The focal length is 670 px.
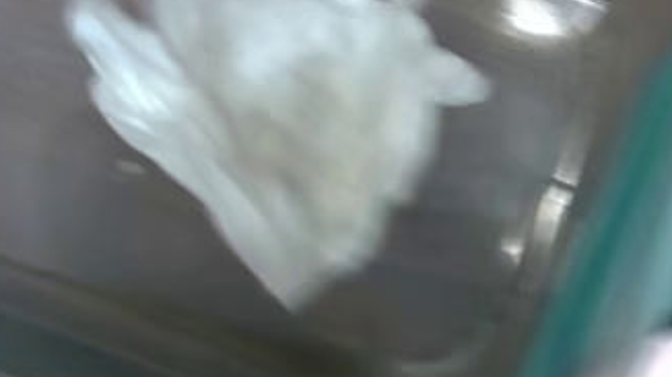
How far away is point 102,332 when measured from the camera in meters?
0.273

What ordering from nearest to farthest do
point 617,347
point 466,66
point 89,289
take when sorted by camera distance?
point 617,347 → point 466,66 → point 89,289

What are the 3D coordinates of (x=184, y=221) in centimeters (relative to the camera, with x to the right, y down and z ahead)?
(-5.8, 1.3, 26.9)

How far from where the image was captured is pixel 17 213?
0.281m

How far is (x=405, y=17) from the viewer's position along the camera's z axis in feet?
0.843

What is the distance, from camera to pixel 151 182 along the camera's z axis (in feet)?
0.893

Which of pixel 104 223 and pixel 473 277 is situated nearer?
pixel 473 277

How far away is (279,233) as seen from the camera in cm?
25.9

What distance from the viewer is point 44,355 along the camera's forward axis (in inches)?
10.88

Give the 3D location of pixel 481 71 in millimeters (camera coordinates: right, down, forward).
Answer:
(55, -44, 252)

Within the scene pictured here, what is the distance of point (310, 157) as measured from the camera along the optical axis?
26.1 centimetres

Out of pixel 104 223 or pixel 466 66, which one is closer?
pixel 466 66

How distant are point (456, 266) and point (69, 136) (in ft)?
0.527

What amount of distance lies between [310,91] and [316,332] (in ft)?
0.303

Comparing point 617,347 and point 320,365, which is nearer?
point 617,347

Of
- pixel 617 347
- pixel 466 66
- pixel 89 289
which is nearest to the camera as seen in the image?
pixel 617 347

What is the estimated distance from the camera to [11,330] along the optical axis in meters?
0.279

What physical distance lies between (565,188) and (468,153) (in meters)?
0.038

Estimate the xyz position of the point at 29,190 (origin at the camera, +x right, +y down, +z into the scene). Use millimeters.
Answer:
(-121, 2, 281)

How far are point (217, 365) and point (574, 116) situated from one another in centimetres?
16.7

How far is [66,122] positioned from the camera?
279 millimetres

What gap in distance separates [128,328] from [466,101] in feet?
0.523

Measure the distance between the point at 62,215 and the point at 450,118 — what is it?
15.8cm
